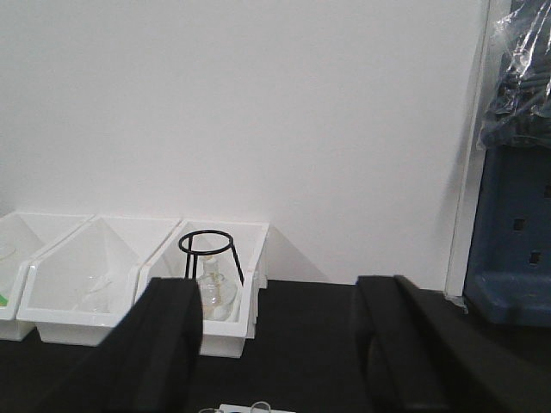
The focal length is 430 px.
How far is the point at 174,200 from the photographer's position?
76.2 centimetres

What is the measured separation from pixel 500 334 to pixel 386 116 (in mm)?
369

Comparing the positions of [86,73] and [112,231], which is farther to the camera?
[112,231]

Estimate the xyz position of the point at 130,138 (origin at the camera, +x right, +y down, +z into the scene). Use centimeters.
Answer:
(-24.7, -9.3, 73.5)

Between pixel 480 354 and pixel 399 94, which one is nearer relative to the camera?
pixel 480 354

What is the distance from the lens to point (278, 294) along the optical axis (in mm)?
740

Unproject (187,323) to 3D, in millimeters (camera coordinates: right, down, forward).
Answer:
(-20, 30, 98)

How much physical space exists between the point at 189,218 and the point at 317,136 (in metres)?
0.271

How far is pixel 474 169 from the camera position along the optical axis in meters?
0.680

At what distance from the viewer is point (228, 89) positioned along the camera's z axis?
2.269 feet

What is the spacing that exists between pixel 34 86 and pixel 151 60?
210 mm

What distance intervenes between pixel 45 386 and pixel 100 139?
39.0 cm

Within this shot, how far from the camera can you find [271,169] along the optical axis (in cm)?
72.6

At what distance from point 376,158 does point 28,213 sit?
632 mm

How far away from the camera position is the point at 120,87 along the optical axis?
709 mm

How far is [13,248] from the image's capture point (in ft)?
2.444

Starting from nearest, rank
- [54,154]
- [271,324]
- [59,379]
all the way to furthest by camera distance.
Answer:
[59,379]
[271,324]
[54,154]

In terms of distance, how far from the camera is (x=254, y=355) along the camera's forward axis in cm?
59.3

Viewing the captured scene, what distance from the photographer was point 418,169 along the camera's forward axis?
2.300ft

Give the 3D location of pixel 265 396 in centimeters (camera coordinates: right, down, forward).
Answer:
(-1.1, 24.9, 52.7)

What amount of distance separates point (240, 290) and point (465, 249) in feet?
1.241

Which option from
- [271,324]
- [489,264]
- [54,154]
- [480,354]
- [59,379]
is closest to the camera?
[480,354]

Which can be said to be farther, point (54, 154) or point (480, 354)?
point (54, 154)
